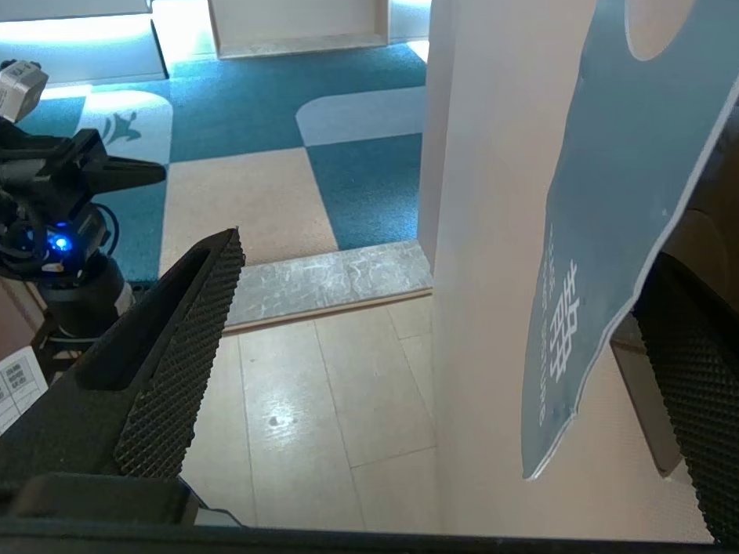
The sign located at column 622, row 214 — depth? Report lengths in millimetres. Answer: 92 millimetres
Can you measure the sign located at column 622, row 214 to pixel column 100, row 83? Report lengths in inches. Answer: 122.0 inches
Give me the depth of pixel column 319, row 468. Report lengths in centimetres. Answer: 105.7 centimetres
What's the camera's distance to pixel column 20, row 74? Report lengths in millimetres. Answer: 437 millimetres
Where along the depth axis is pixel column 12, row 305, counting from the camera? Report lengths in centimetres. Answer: 105.4 centimetres
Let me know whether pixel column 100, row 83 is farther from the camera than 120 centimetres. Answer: Yes
